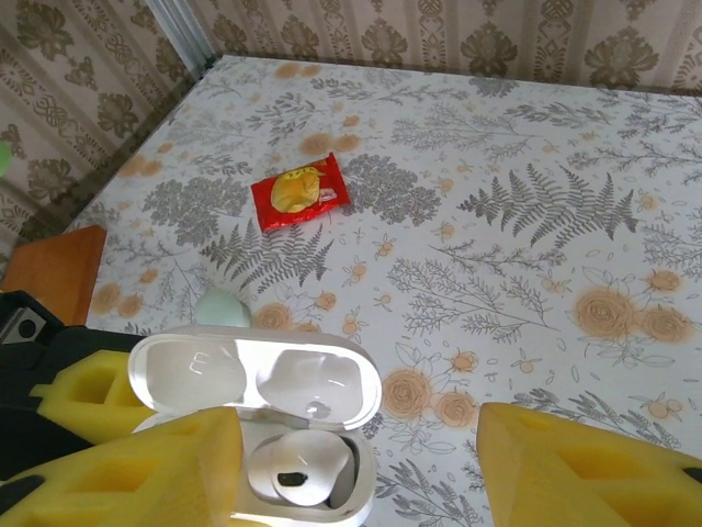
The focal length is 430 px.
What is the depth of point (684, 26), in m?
0.406
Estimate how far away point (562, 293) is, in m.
0.361
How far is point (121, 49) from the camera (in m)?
0.646
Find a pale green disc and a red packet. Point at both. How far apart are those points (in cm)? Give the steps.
Pale green disc: at (224, 307), depth ~ 40.4 cm
Red packet: at (299, 191), depth ~ 47.6 cm
Difference in the image plane ~ 13.7 cm
Depth difference = 47.6 - 40.4 = 7.2 cm
Straight-line distance = sqrt(difference in the image plane**2 + depth difference**2) = sqrt(13.7**2 + 7.2**2) = 15.5 cm
